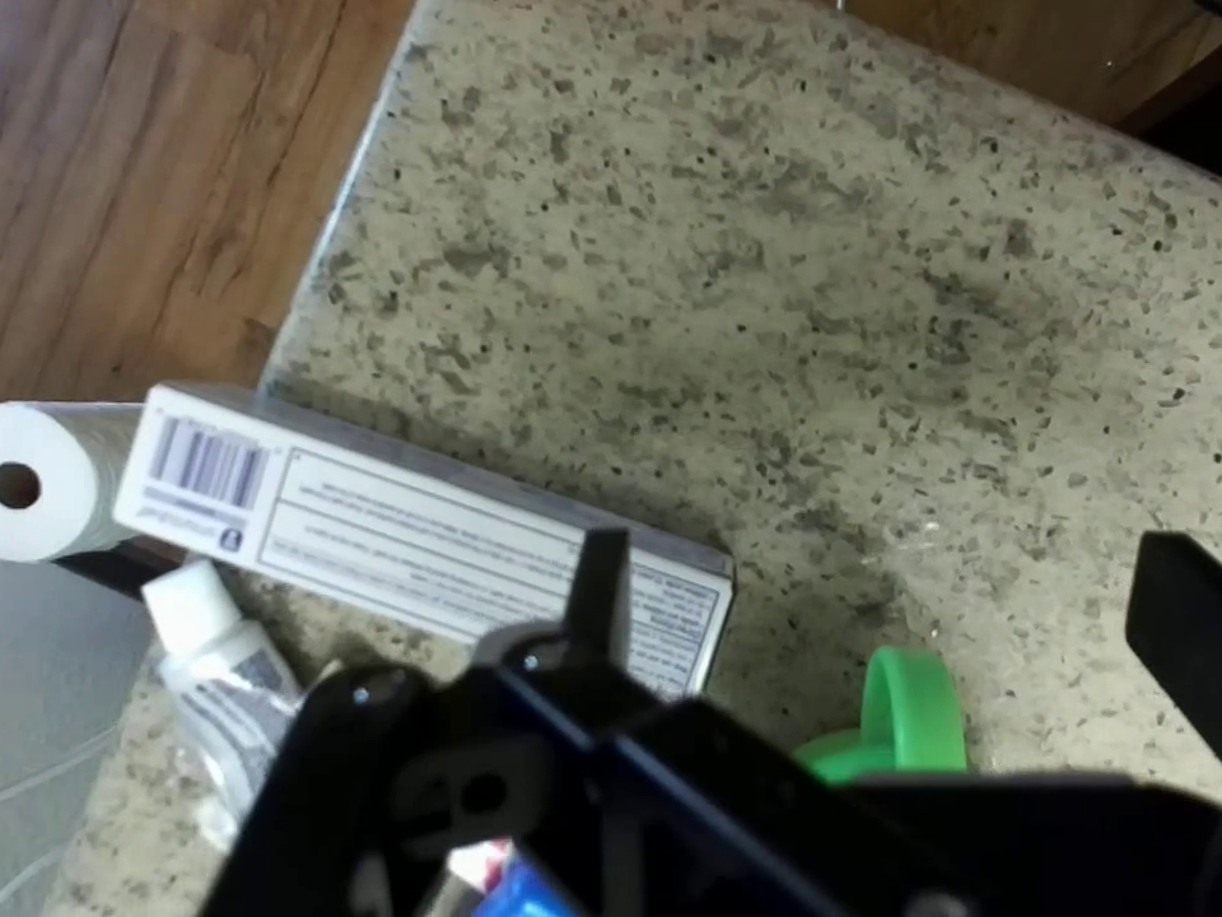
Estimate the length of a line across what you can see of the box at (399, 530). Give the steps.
Real size ≈ 14.0 cm
Edge pixels: (133, 442), (718, 637)
Size in pixels = √((718 - 133)² + (637 - 442)²) = 617 px
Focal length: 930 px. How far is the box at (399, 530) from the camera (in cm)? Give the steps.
Distance from the camera = focal length · real size / size in pixels = 930 · 14.0 / 617 = 21.1 cm
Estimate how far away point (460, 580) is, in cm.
21.4
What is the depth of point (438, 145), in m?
0.234
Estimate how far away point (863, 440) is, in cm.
24.1
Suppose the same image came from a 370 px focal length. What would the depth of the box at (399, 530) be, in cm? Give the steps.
Distance from the camera = focal length · real size / size in pixels = 370 · 14.0 / 617 = 8.4 cm
